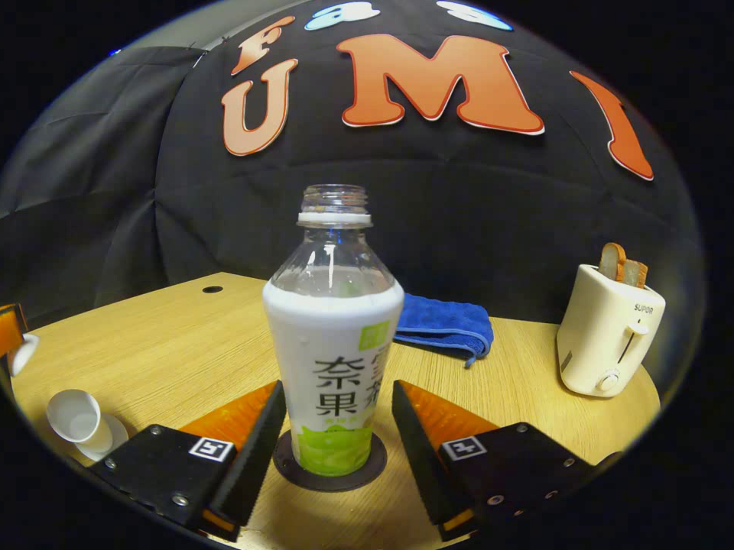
**The surface at x=396, y=250 — depth? A rough figure will do.**
Looks like 43 cm.

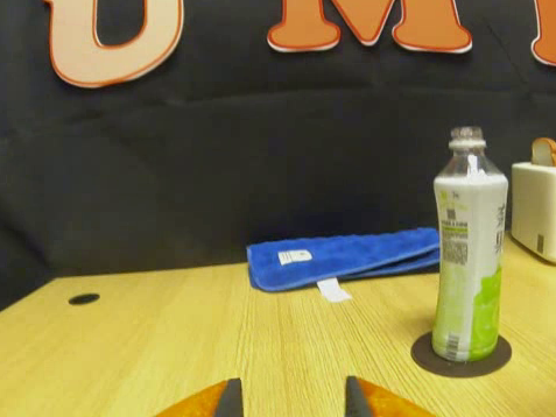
**The surface at x=325, y=50 — depth? A rough figure will do.**
Looks like 56 cm.

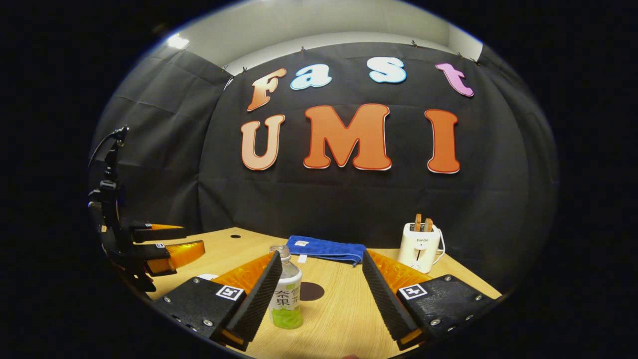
**The surface at x=307, y=101 — depth? A rough figure will do.**
Looks like 66 cm.

